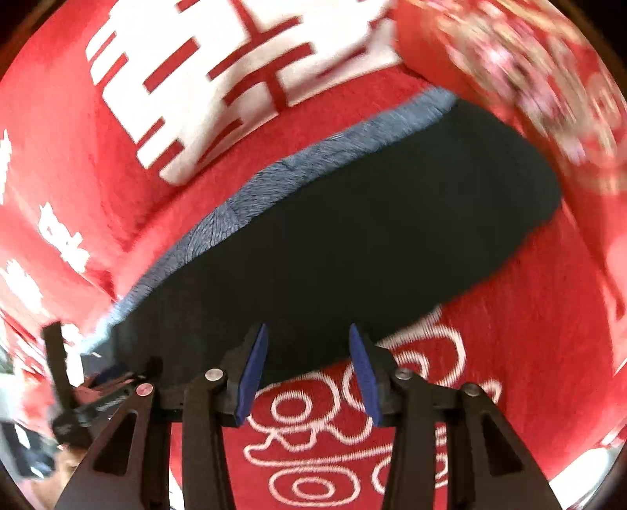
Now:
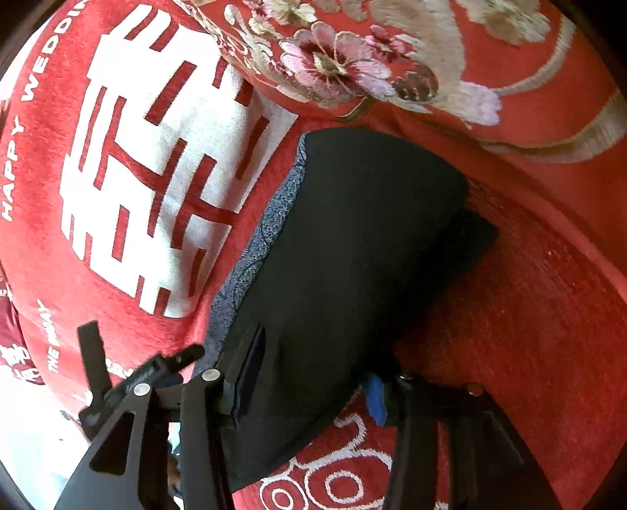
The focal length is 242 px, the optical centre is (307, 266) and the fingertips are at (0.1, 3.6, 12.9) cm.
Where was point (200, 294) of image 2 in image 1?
[204, 166]
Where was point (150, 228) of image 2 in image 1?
[216, 70]
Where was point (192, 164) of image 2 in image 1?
[294, 42]
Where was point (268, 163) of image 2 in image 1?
[348, 82]
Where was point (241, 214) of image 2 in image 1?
[294, 109]
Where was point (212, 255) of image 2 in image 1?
[243, 131]
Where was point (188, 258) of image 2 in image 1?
[225, 121]
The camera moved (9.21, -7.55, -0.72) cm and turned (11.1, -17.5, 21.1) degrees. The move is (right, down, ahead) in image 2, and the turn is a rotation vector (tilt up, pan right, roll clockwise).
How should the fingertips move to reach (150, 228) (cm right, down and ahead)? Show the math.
Match in image 1: (216, 70)
Lens distortion: too large to triangulate
Depth ≈ 23.8 cm
Right of the camera ≈ -18.5 cm
Down from the camera ≈ -4.5 cm
Offset = (right, down, depth) − fingertips = (-18.5, -4.5, 23.8) − (0.1, 3.6, 12.9) = (-18.6, -8.1, 10.9) cm
Is that point where the fingertips would close? no
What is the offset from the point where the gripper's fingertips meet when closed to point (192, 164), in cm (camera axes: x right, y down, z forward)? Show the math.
Match in image 1: (294, 42)
Lens distortion: too large to triangulate
Depth ≈ 22.2 cm
Right of the camera ≈ -12.4 cm
Down from the camera ≈ -11.0 cm
Offset = (right, down, depth) − fingertips = (-12.4, -11.0, 22.2) − (0.1, 3.6, 12.9) = (-12.5, -14.6, 9.3) cm
Is that point where the fingertips would close? no
